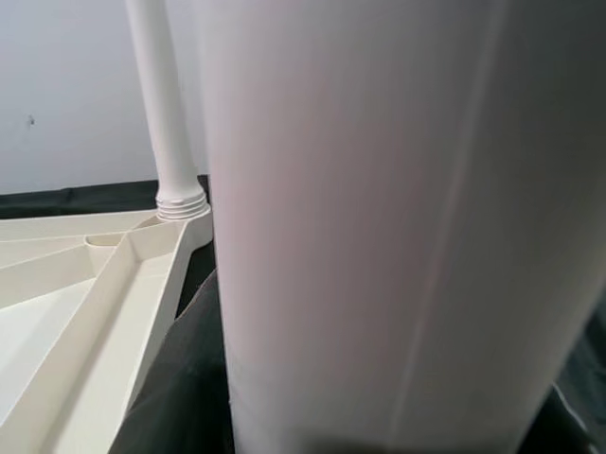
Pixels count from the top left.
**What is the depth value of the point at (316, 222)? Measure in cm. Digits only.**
4.8

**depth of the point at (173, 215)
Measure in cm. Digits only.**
38.1

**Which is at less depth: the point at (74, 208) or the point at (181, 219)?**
point at (181, 219)

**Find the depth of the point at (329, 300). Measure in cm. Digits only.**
5.2

